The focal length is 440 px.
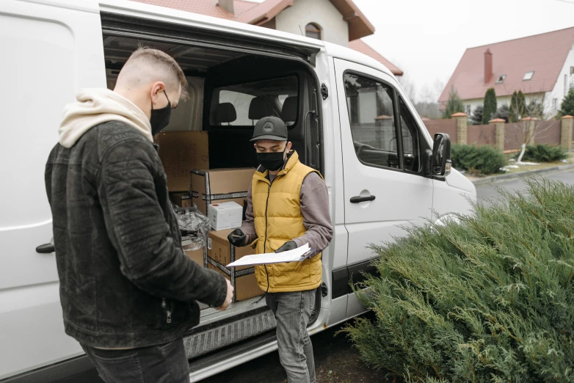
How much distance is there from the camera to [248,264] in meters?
2.15

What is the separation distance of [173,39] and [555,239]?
2.35 metres

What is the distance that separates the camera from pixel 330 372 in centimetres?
327

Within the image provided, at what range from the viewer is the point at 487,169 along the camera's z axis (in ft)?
48.1

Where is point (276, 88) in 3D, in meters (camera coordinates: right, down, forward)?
(-0.10, -0.93, 3.98)

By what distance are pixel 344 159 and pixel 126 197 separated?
6.77ft

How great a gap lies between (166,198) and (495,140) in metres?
21.6

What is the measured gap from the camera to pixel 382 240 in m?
3.56

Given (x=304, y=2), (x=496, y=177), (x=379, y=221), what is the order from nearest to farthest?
(x=379, y=221), (x=496, y=177), (x=304, y=2)

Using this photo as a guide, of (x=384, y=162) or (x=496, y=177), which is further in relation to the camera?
(x=496, y=177)

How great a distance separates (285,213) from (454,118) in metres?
19.2

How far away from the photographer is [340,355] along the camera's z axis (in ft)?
11.6

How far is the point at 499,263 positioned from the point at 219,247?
7.07ft

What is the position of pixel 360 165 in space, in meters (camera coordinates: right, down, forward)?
(0.55, -0.20, 3.31)

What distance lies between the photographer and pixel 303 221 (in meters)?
2.52

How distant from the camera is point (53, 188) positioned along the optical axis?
154 centimetres

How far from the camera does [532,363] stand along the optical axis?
1953mm

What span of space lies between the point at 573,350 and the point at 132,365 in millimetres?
1826

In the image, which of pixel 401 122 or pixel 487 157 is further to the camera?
pixel 487 157

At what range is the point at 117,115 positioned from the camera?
1.47 metres

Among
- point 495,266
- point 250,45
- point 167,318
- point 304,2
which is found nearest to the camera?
point 167,318

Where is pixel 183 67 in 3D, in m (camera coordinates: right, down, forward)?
(-1.10, -1.32, 4.68)
